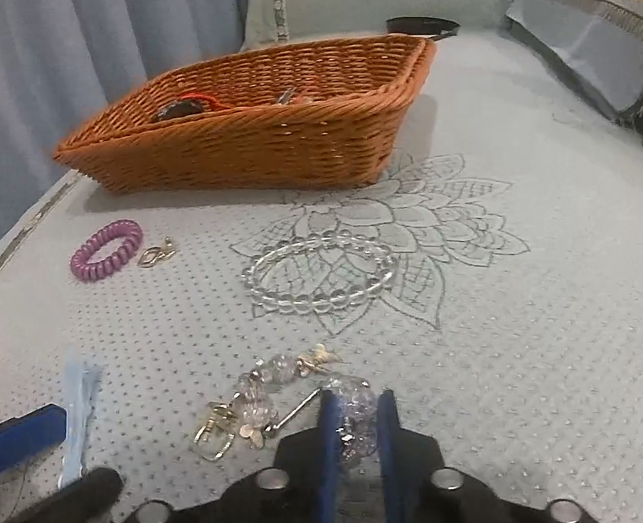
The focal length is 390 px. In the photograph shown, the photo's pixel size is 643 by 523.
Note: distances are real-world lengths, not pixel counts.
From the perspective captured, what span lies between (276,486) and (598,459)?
107mm

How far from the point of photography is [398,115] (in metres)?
0.18

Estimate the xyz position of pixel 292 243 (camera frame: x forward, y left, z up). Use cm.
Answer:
(19.7, 1.5, 0.9)

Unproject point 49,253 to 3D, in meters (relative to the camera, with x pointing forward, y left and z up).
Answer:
(0.264, 0.226, 0.015)

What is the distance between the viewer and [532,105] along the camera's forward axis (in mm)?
328

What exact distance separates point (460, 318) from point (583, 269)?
75 millimetres

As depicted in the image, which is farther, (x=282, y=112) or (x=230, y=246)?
(x=230, y=246)

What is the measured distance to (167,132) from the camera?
0.20 meters

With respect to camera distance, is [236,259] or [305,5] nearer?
[236,259]

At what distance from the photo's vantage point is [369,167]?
21.5cm

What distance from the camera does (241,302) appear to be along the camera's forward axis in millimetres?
173

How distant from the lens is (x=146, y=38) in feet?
2.34

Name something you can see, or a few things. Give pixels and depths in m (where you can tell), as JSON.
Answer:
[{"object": "purple coil hair tie", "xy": [106, 250]}, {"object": "black strap", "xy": [419, 23], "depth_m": 0.810}, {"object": "pale blue hair clip", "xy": [79, 406], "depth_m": 0.145}, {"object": "clear bead bracelet", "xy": [319, 280]}, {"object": "orange wicker basket", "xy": [260, 135], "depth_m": 0.197}]

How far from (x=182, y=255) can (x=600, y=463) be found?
22.0 cm

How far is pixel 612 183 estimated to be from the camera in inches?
8.41

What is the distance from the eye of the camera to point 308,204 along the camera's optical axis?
223 mm

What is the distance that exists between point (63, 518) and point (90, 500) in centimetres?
1.5

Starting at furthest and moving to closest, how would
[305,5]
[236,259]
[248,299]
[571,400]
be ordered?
[305,5] → [236,259] → [248,299] → [571,400]
